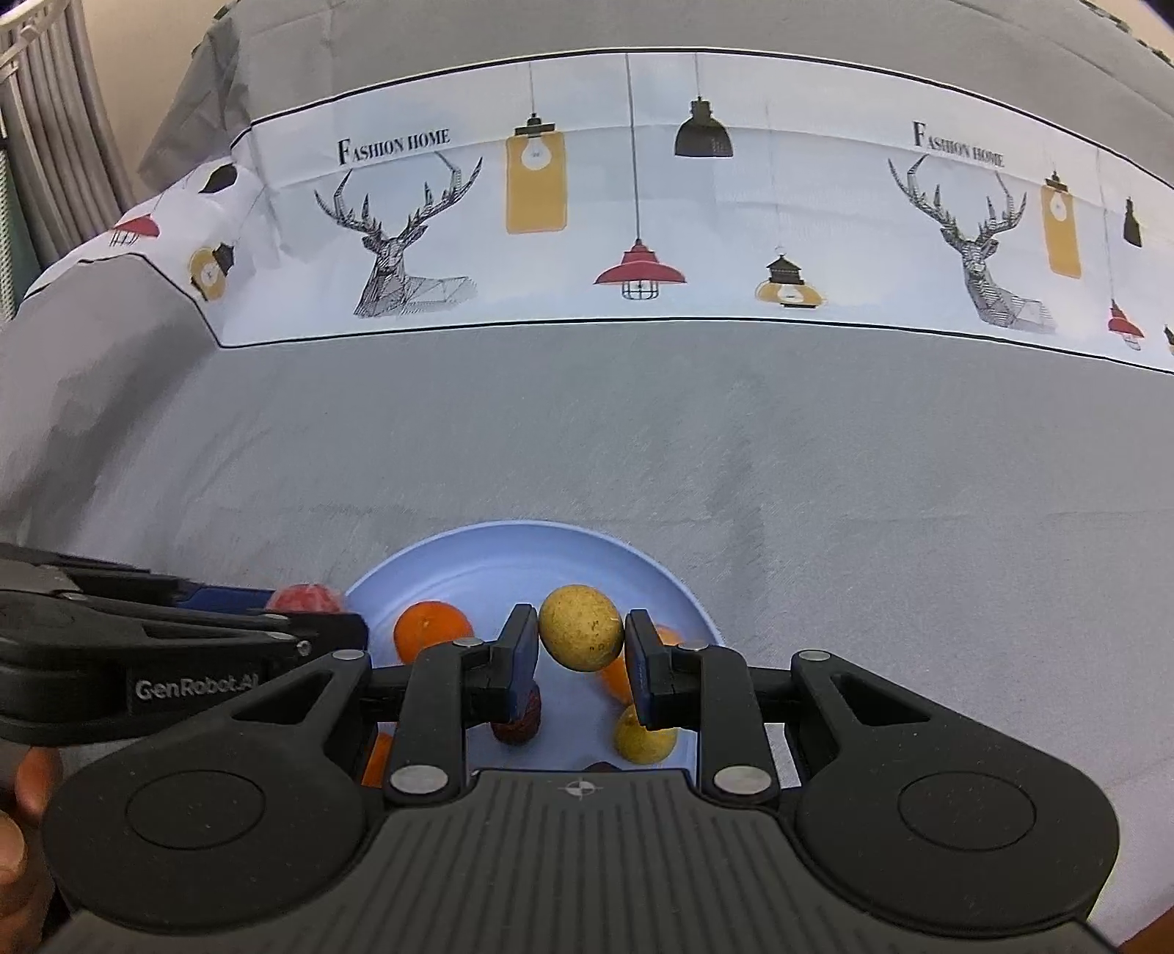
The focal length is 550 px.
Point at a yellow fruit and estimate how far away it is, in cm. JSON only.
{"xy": [580, 627], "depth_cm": 14.0}
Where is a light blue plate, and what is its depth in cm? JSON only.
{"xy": [486, 568], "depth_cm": 27.5}
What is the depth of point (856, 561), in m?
0.27
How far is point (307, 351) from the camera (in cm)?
44.8
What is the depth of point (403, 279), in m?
0.50
